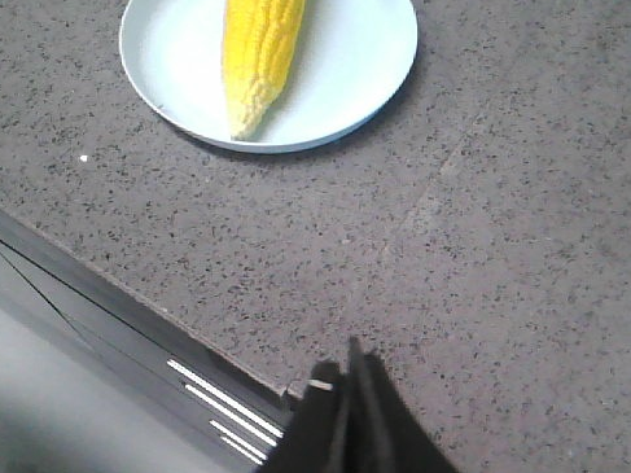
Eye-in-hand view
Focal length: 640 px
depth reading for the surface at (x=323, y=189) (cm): 36.7
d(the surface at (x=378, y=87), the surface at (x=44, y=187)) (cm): 20.4
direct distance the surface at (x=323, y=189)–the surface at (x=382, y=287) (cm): 6.9
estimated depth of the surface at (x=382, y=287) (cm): 33.7
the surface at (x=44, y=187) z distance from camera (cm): 37.0
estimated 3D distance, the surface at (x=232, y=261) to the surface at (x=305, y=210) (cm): 5.0
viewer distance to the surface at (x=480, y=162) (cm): 37.4
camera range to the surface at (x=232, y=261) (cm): 34.6
